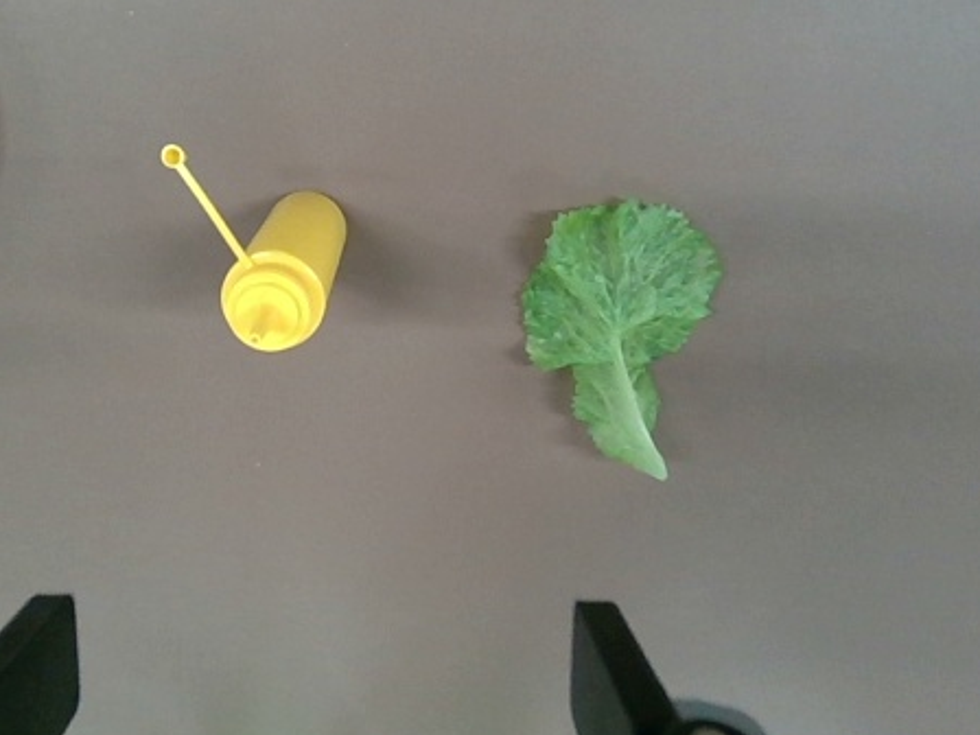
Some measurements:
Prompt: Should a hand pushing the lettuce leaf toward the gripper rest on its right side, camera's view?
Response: yes

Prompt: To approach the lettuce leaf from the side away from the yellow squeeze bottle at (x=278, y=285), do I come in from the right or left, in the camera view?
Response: right

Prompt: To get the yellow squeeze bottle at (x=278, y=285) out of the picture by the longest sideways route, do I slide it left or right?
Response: right

